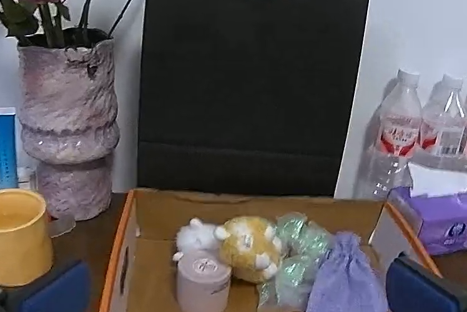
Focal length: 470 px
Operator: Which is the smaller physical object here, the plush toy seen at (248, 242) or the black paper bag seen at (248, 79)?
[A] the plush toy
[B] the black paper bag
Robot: A
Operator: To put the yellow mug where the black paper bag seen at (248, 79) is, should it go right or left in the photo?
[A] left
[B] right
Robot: B
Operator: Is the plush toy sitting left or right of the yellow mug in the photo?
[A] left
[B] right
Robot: B
